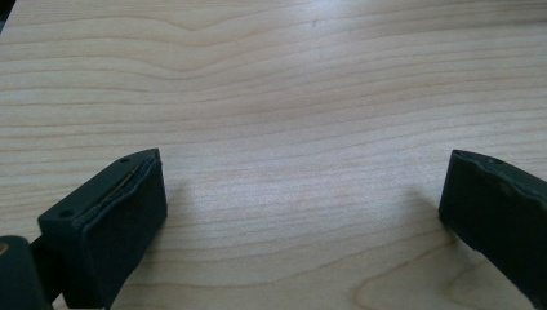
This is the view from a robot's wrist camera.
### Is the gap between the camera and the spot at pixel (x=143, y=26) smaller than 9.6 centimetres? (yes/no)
No

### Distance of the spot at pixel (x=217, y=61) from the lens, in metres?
The spot at pixel (x=217, y=61) appears at a camera distance of 0.124 metres.

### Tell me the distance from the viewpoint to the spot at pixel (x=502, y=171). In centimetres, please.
The spot at pixel (x=502, y=171) sits 6.8 centimetres from the camera.

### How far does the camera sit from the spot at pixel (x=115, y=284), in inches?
Along the camera's viewing axis, the spot at pixel (x=115, y=284) is 2.5 inches out.

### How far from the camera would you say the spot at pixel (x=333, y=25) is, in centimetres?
The camera is separated from the spot at pixel (x=333, y=25) by 13.2 centimetres.

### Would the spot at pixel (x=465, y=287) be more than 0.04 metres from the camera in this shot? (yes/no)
Yes

